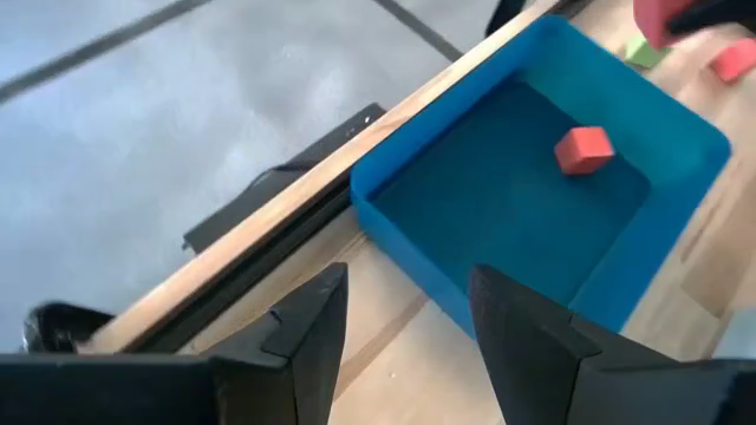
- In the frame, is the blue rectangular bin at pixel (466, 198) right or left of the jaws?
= right
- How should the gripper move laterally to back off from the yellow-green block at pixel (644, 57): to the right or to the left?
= left
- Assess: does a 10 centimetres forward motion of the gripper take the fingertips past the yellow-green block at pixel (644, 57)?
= No.
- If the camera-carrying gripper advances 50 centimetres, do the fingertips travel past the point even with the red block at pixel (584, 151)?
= Yes.
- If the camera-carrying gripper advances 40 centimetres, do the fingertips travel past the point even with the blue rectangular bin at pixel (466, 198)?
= Yes.
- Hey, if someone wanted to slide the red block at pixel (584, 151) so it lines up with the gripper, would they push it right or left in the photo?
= left
